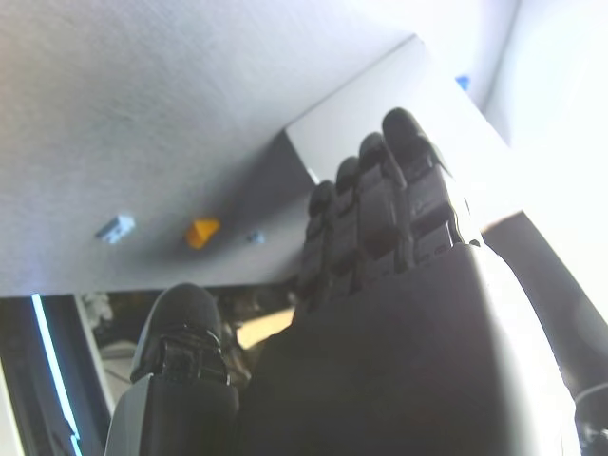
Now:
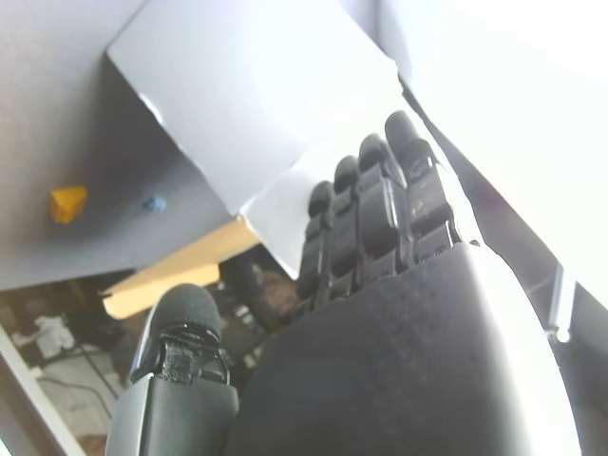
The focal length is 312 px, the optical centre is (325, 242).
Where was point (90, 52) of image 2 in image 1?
[273, 129]
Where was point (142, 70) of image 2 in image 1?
[313, 151]
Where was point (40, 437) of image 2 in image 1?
[103, 426]
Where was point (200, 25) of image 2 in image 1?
[371, 125]
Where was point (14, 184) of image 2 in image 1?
[175, 213]
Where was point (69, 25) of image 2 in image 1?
[271, 110]
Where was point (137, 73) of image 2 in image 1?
[309, 152]
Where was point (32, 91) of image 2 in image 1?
[224, 151]
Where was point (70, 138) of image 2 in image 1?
[229, 184]
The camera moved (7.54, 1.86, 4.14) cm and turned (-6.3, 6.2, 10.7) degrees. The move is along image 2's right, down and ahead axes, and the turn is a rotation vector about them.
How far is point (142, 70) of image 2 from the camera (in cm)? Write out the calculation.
In image 1: (313, 151)
Lens distortion: small
Corrected for the turn = (313, 151) rotated by (6.3, -6.2, -10.7) degrees = (257, 118)
Shift in x = 257 - 142 = 115 px
Pixels from centre = 257 - 325 = -68 px
Depth = (focal length * move right - pixels from centre * move ahead) / shift = (312 * 7.54 - (-68) * 4.14) / 115 = (2352.48 - (-281.52)) / 115 = 2634 / 115 = 22.9 cm
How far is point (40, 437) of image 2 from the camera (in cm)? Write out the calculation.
In image 1: (103, 426)
Lens distortion: too large to triangulate
Depth by eye ~ 48.0 cm
